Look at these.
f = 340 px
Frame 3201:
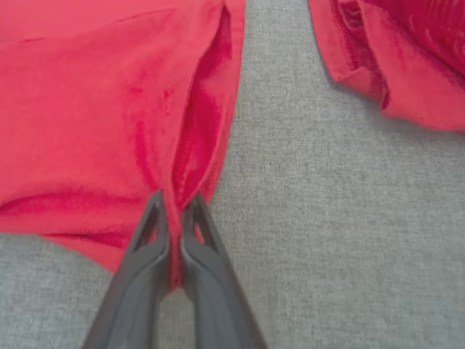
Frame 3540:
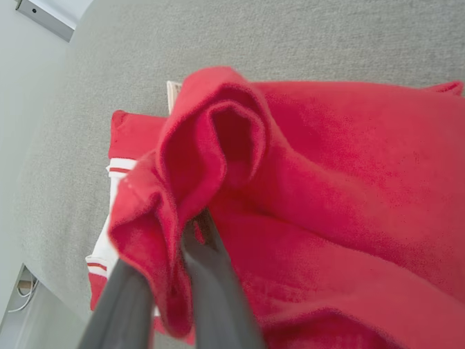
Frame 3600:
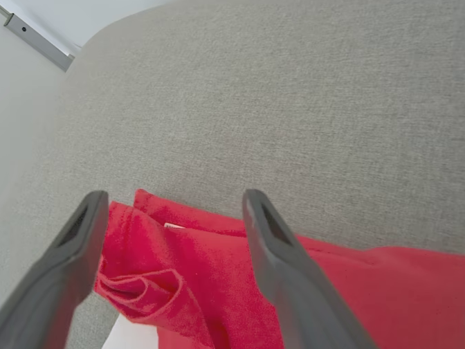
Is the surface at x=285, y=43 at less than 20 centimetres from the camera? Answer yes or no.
no
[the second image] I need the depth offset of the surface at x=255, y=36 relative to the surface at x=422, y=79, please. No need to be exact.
8 centimetres
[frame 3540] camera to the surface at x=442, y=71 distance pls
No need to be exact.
17 centimetres
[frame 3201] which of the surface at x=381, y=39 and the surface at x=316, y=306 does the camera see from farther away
the surface at x=381, y=39
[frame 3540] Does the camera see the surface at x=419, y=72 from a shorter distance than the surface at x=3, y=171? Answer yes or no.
yes
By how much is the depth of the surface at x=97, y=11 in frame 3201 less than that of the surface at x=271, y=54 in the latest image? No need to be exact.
10 centimetres
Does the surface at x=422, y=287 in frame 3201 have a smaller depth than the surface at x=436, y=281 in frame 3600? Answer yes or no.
yes
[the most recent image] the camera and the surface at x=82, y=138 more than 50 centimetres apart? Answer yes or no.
no
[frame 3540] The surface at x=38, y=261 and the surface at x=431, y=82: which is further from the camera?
the surface at x=38, y=261
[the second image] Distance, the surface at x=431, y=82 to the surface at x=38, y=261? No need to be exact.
44 centimetres
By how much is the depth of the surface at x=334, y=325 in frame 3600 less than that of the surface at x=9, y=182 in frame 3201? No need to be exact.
5 centimetres
